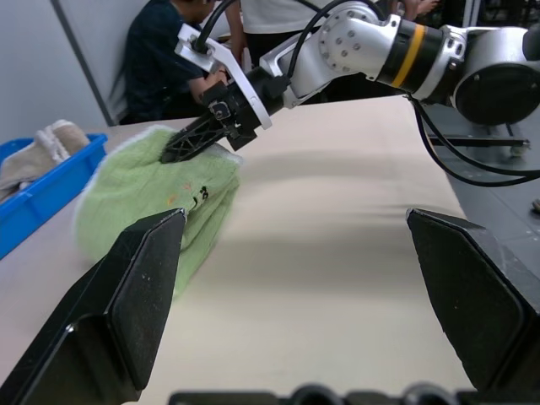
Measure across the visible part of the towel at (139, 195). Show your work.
Real span ≈ 13.8 cm
Opposite edges: (93, 174), (218, 232)
Apparent span = √((218 - 93)² + (232 - 174)²) = 138 px
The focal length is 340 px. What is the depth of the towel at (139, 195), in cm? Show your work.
Distance = focal length × real span / apparent span = 340 × 13.8 / 138 = 34.0 cm
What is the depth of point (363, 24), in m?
0.279
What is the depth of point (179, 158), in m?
0.340
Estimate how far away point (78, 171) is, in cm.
53.7
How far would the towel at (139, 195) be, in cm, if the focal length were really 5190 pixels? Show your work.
Distance = focal length × real span / apparent span = 5190 × 13.8 / 138 = 519.0 cm
